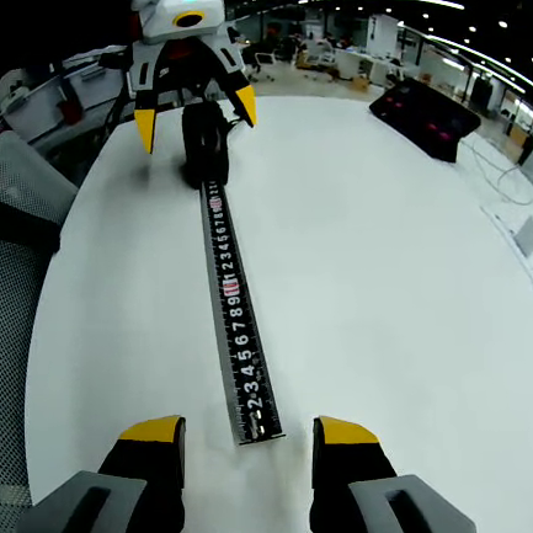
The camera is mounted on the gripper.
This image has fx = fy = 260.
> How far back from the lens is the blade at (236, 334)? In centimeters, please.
16.8 cm
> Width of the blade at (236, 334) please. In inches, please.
1.1 in
